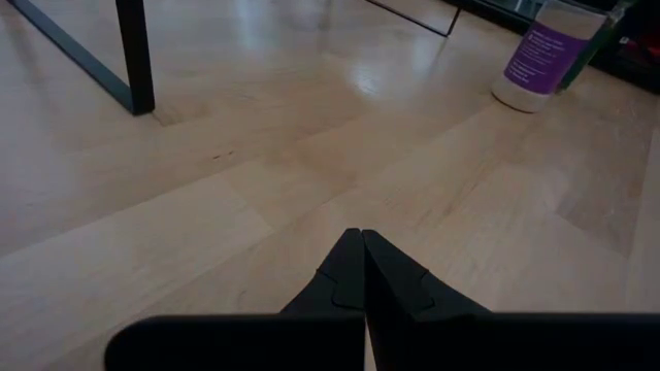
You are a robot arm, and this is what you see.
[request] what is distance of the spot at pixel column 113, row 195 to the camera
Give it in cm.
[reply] roughly 14.1 centimetres
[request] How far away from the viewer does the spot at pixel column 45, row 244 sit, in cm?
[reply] roughly 11.9 centimetres
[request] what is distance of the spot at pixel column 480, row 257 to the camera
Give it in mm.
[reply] roughly 166 millimetres
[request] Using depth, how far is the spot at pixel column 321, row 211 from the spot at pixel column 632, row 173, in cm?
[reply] roughly 28.2 centimetres
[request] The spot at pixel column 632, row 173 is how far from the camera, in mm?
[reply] roughly 276 millimetres
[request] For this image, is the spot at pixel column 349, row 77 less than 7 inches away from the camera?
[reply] no
